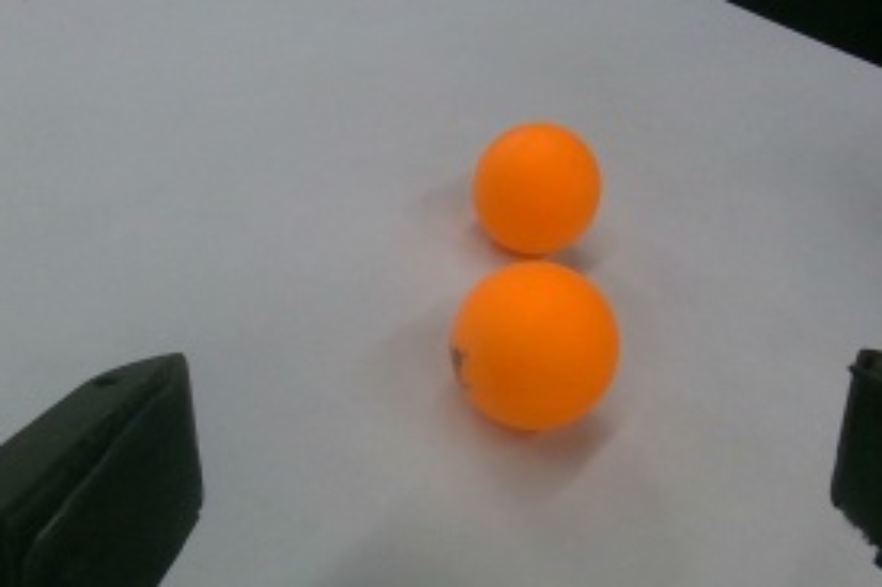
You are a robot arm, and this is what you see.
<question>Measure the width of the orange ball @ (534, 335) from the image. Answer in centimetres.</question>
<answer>3.7 centimeters</answer>
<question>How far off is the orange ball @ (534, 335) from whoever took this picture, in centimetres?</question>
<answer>15.0 centimeters</answer>
